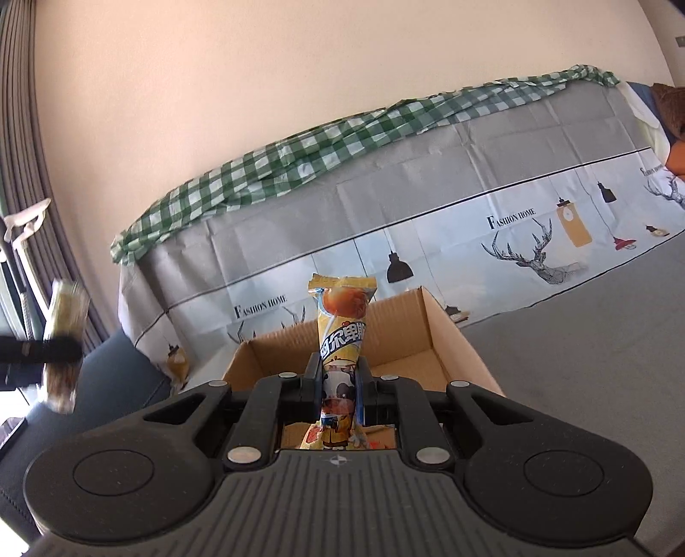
Prompt: Would you say the surface at (400,397) lies more than 160 millimetres from where the camera is?
Response: nope

Prompt: Between the surface at (400,288) and the surface at (501,40), how far is it, in millimeters? Tell me briefly.
Response: The estimated distance from the surface at (400,288) to the surface at (501,40) is 872 millimetres.

Prompt: Estimate the true distance between the surface at (399,123) and the surface at (380,408). Answer in millimeters. Tell me briefly.
Response: Straight-line distance, the surface at (399,123) to the surface at (380,408): 721 millimetres.

Prompt: The surface at (400,397) is how far from the surface at (76,174), in millimeters? Tell me briefly.
Response: Measured in 3D, the distance from the surface at (76,174) to the surface at (400,397) is 1327 millimetres.

Prompt: Depth to the surface at (399,123), please. Answer in millimeters. Tell me briefly.
Response: The distance between the lens and the surface at (399,123) is 663 millimetres.

